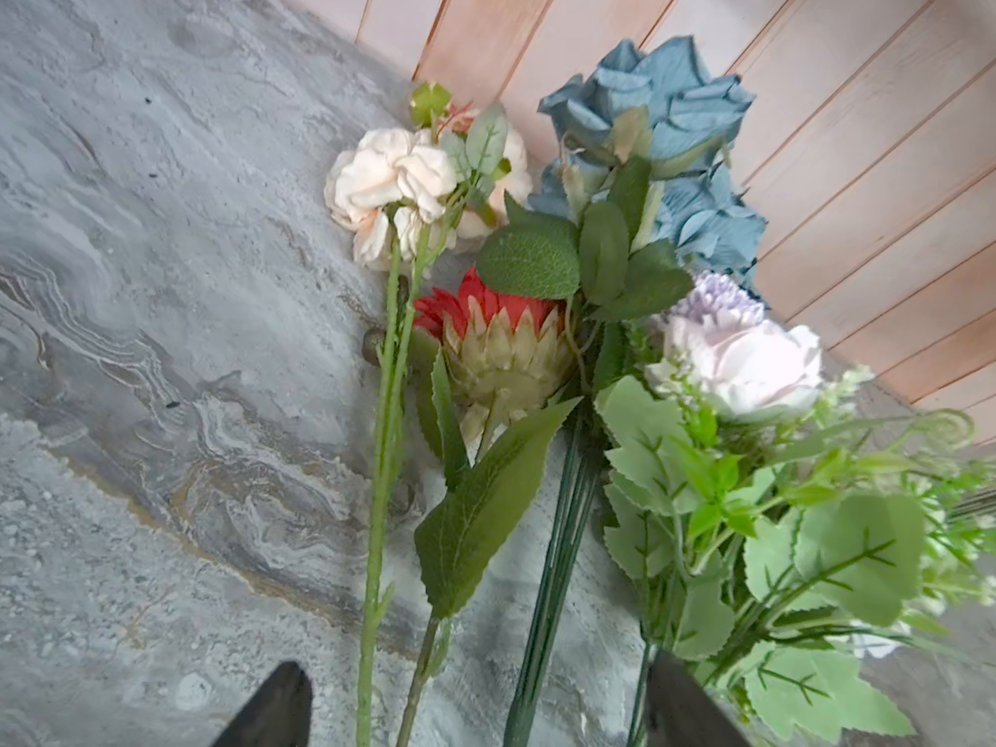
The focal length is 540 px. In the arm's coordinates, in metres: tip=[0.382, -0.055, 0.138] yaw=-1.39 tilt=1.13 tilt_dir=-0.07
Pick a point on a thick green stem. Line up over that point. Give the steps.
Thick green stem: pixel (402, 739)
Spot straight below the gripper: (305, 732)
Error right in the picture ≈ 0.031 m
Error up in the picture ≈ -0.003 m
Picture right, in the arm's axes = (cos(yaw), sin(yaw)) = (cos(-1.39), sin(-1.39)) = (0.180, -0.984)
Picture up, in the arm's axes = (-sin(yaw), cos(yaw)) = (0.984, 0.180)
Move = error right × picture right + error up × picture up = 0.031 × (0.180, -0.984) + (-0.003) × (0.984, 0.180) = (0.003, -0.031) m
Target = tip + move = (0.382, -0.055) + (0.003, -0.031) = (0.385, -0.086) m
Distance to move = √(0.003² + (-0.031)²) = 0.031 m
Lined up before the move (within 0.02 m)? 0.031 ≥ 0.02, so no
